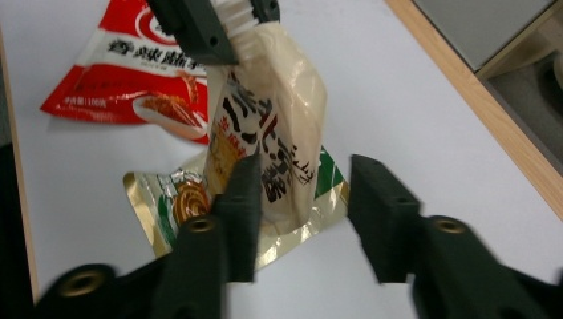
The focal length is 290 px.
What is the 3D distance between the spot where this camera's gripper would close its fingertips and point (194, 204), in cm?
15.3

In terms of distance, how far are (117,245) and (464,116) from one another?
420mm

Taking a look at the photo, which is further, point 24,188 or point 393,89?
point 393,89

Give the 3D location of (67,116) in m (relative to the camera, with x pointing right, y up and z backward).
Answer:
(-0.193, 0.039, -0.258)

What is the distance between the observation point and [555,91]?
1.501 meters

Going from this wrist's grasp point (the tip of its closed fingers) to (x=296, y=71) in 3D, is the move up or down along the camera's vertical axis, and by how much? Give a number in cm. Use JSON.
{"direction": "up", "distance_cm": 3.5}

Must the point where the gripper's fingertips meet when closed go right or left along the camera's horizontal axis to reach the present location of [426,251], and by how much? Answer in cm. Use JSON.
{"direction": "right", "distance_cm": 2.5}

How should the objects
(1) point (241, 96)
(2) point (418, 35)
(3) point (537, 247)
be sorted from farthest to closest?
(2) point (418, 35) → (3) point (537, 247) → (1) point (241, 96)

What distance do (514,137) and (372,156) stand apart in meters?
0.250

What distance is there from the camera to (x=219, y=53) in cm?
9.8

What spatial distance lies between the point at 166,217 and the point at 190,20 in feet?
0.593

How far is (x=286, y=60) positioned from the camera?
9.5cm

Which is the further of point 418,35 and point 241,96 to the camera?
point 418,35

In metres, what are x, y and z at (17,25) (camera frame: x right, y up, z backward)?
(-0.277, 0.140, -0.303)

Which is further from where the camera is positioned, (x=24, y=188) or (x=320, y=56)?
(x=320, y=56)

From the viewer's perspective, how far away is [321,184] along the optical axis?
0.273 m

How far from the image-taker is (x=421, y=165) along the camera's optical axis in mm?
327

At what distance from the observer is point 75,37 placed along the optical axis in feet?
1.021

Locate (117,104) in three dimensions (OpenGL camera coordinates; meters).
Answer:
(-0.151, 0.051, -0.264)

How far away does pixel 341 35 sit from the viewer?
1.325 feet

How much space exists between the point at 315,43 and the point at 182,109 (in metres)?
0.210

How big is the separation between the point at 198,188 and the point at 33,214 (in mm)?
129

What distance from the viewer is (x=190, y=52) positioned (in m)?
0.105

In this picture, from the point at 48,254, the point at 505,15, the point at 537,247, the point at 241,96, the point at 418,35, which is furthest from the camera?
the point at 505,15

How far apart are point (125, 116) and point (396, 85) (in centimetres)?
32.2

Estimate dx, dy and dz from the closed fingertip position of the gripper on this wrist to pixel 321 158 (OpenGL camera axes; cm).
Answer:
(3.1, 0.7, -16.5)

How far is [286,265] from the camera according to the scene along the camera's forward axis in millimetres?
249
